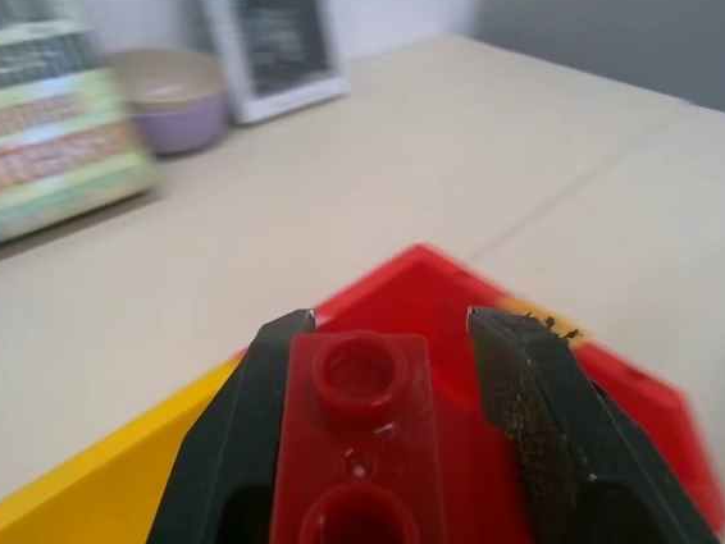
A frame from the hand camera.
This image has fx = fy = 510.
Input: In this picture, how far from the camera is the spot at (80, 493)?
1) 0.345 m 2) 0.174 m
Output: 2)
Input: Compute the depth of the block located at (359, 470) in camera coordinates.
1) 0.037 m 2) 0.062 m 3) 0.014 m 4) 0.023 m
Output: 2)
Input: Determine whether the spot at (272, 419) is located at a distance greater than 0.03 m from the camera.
1) No 2) Yes
Output: 2)
Input: Based on this photo, what's the distance between the block located at (359, 470) and the spot at (270, 373)?
Output: 0.022 m
